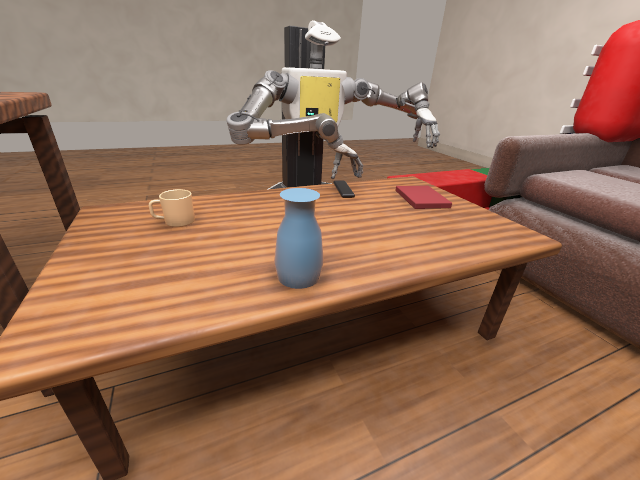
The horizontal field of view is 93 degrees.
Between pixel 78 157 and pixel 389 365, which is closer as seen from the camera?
pixel 389 365

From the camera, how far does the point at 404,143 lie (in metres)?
4.90

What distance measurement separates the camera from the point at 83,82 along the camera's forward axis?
508.5cm

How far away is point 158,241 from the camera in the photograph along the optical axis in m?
0.91

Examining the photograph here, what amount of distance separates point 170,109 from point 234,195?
18.245ft

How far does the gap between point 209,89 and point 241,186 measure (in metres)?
4.16

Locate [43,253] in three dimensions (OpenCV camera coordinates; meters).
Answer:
(-1.479, 0.072, 1.640)

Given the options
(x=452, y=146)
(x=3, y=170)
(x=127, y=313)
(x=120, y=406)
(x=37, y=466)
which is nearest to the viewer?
(x=127, y=313)

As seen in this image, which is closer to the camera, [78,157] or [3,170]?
[3,170]

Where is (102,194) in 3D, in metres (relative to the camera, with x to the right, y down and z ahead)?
(-1.713, -0.358, 2.415)

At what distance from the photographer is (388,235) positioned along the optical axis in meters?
1.01

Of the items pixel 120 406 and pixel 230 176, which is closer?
pixel 120 406

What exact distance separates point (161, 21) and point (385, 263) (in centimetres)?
632.4

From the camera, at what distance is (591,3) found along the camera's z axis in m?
2.61

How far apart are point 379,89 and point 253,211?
105.0cm

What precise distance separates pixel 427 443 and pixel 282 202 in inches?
36.67

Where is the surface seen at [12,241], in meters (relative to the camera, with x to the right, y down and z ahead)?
(-1.738, 0.008, 1.733)

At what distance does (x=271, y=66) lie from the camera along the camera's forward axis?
6.07 meters

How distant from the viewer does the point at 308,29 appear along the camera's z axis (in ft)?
4.80

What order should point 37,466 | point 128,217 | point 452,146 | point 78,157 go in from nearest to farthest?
point 37,466 < point 128,217 < point 78,157 < point 452,146

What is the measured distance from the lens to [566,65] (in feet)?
9.31

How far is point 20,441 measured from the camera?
2.718ft

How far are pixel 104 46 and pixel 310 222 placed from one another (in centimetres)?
634.5
